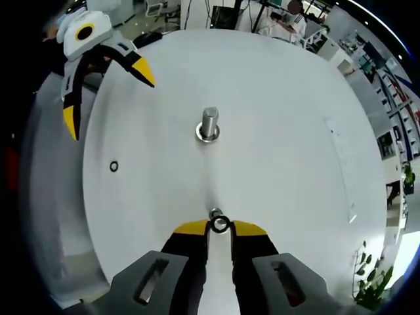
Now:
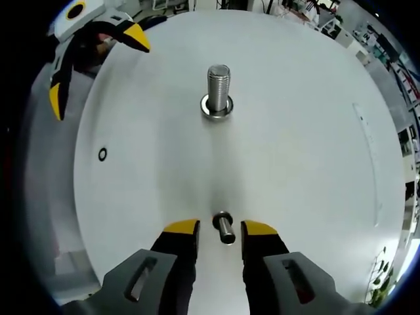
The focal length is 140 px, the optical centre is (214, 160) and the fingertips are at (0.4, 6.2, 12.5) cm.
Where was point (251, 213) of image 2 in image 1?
[239, 215]
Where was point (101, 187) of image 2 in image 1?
[113, 194]
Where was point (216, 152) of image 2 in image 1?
[207, 167]
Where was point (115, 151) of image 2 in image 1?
[125, 165]
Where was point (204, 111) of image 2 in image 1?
[197, 136]
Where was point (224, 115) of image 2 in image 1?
[212, 139]
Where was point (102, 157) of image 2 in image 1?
[114, 168]
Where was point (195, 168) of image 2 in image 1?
[192, 180]
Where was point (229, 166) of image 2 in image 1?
[217, 178]
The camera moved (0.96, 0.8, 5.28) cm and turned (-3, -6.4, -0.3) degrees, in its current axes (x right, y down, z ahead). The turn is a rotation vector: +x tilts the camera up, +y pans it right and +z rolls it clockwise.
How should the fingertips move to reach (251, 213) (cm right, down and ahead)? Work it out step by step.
In image 1: (239, 215)
Lens distortion: small
Without the rotation = (239, 215) rotated by (3, 6.4, 0.3) degrees = (255, 208)
Shift in y = 208 - 213 = -5 px, too small to triangulate
Depth by eye ≈ 13.4 cm
Right of the camera ≈ 3.8 cm
Down from the camera ≈ 5.5 cm
Offset = (right, down, depth) - fingertips = (3.8, 5.5, 13.4) - (0.4, 6.2, 12.5) = (3.4, -0.7, 0.9) cm
Between the fingers? maybe
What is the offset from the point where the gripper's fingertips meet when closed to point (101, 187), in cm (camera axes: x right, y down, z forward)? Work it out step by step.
In image 1: (113, 194)
Lens distortion: too large to triangulate
Depth by eye ≈ 13.7 cm
Right of the camera ≈ -15.0 cm
Down from the camera ≈ 3.6 cm
Offset = (right, down, depth) - fingertips = (-15.0, 3.6, 13.7) - (0.4, 6.2, 12.5) = (-15.4, -2.6, 1.2) cm
Between the fingers? no
